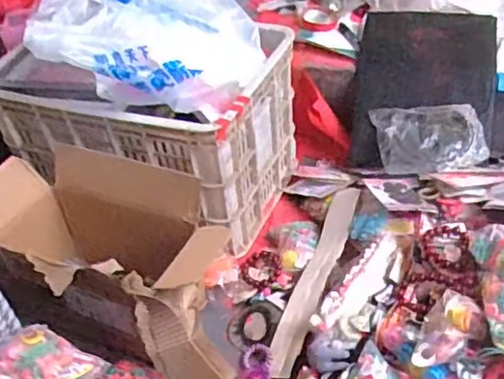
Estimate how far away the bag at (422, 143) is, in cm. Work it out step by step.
Edges: (376, 143), (485, 136)
Real size ~ 21.2 cm
Apparent size = sqrt((485 - 376)**2 + (143 - 136)**2) = 109 px
Focal length ~ 600 px
Distance = focal length * real size / apparent size = 600 * 21.2 / 109 = 116.7 cm
